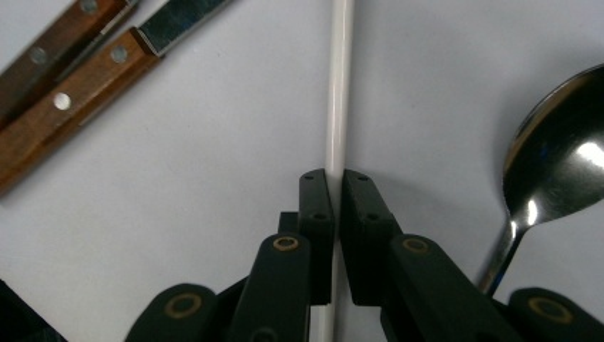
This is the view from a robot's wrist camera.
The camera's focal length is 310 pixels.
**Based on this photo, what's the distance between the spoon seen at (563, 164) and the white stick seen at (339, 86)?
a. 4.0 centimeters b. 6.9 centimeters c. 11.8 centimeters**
b

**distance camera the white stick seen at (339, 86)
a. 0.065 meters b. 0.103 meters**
b

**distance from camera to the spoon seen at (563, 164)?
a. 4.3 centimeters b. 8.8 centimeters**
b

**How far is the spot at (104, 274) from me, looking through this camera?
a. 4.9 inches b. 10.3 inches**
a

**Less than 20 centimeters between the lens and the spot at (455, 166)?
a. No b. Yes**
b

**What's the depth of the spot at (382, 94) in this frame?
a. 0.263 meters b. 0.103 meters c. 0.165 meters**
b

